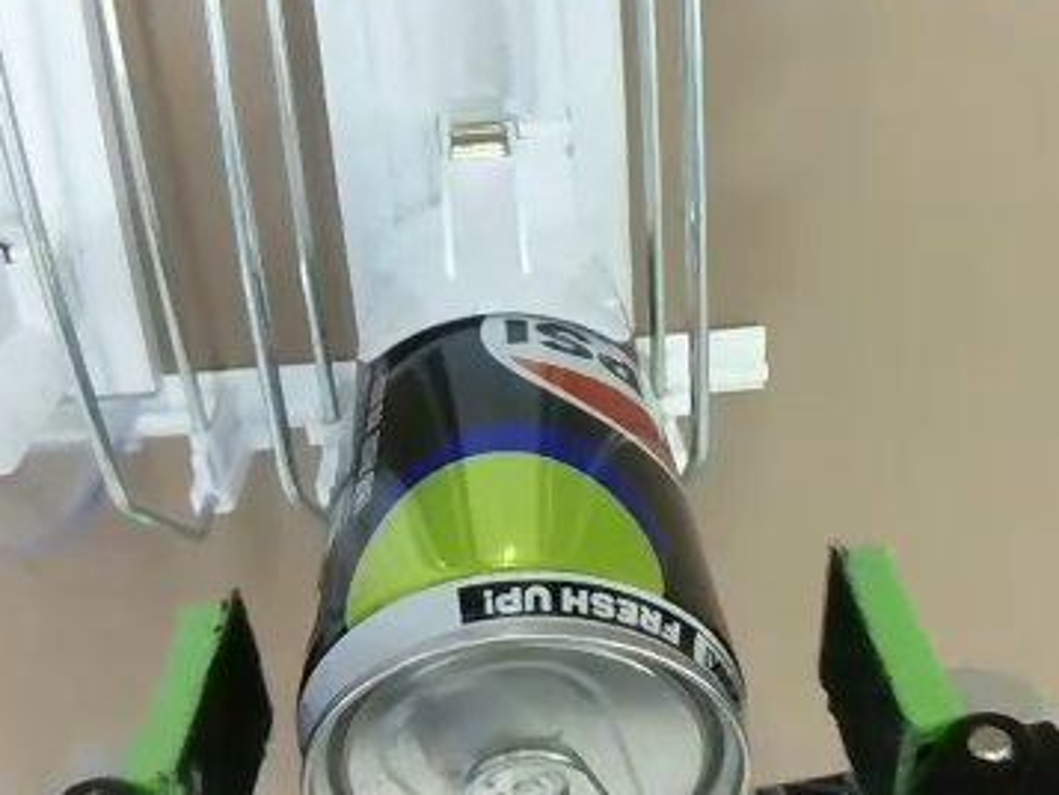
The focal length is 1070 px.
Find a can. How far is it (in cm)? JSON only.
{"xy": [523, 550], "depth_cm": 12.4}
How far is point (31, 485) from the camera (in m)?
0.271
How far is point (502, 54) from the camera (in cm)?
22.6
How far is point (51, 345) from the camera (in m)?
0.235
